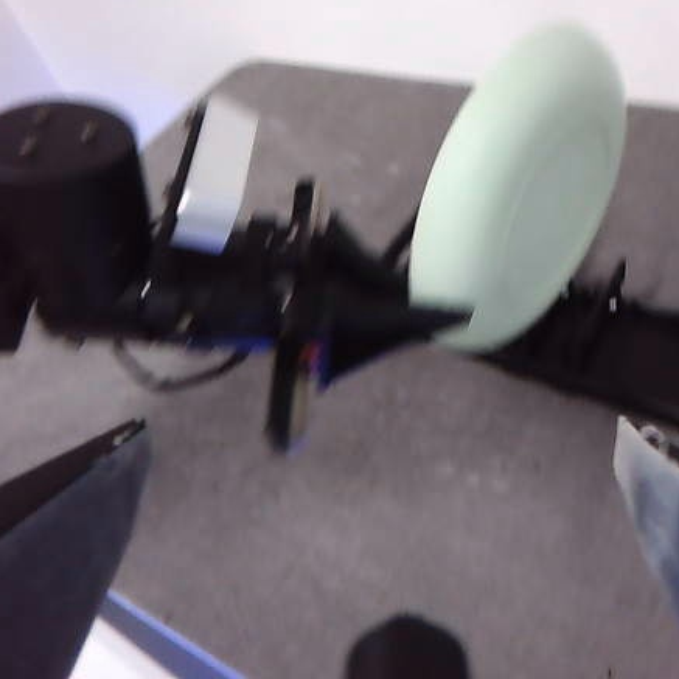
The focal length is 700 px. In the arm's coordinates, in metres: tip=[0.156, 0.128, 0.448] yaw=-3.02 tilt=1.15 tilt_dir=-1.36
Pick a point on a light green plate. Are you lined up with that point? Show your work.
Light green plate: pixel (521, 181)
Going straight down, the gripper lands: below the picture
Offset right in the picture ≈ 0.044 m
Offset up in the picture ≈ 0.242 m
Picture right, in the arm's axes = (cos(yaw), sin(yaw)) = (cos(-3.02), sin(-3.02)) = (-0.993, -0.121)
Picture up, in the arm's axes = (-sin(yaw), cos(yaw)) = (0.121, -0.993)
Move = offset right * picture right + offset up * picture up = 0.044 * (-0.993, -0.121) + 0.242 * (0.121, -0.993) = (-0.014, -0.246) m
Target = tip + move = (0.156, 0.128) + (-0.014, -0.246) = (0.142, -0.118) m
Length of the move = sqrt((-0.014)^2 + (-0.246)^2) = 0.246 m
Lined up (within 0.02 m)? 0.246 >= 0.02, so no
